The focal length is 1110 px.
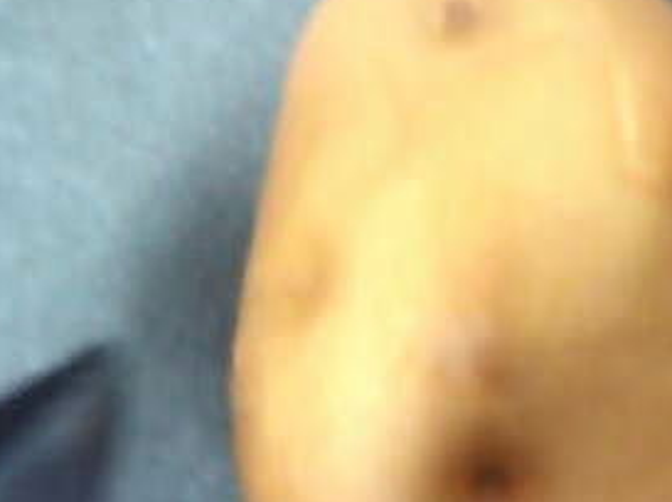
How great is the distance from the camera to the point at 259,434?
0.366 ft

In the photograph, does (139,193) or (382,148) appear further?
(139,193)

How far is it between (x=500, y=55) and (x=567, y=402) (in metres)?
0.03

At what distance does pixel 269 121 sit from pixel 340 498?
2.62 inches

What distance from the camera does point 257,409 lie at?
0.370 ft

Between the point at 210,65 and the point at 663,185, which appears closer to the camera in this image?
the point at 663,185

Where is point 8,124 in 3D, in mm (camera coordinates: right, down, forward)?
(-45, -18, 159)

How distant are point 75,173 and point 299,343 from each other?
62 millimetres

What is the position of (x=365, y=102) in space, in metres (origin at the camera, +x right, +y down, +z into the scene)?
(0.003, -0.015, 0.112)

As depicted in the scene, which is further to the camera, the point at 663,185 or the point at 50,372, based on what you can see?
the point at 50,372

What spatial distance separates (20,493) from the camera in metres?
0.11

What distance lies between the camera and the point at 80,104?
158 mm

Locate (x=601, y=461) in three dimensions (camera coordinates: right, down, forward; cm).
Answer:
(2.3, 1.9, 9.8)

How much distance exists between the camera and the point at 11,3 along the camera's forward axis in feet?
0.53

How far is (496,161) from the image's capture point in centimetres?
10.3

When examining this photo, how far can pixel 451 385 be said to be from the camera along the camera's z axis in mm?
101

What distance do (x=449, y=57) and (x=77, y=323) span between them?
71 mm

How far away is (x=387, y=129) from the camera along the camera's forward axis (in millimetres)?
110

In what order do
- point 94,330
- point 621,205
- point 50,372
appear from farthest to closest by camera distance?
point 94,330 → point 50,372 → point 621,205

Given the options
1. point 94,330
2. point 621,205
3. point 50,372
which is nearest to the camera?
point 621,205

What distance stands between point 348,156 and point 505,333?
25 millimetres

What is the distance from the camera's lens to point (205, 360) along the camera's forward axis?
0.505ft
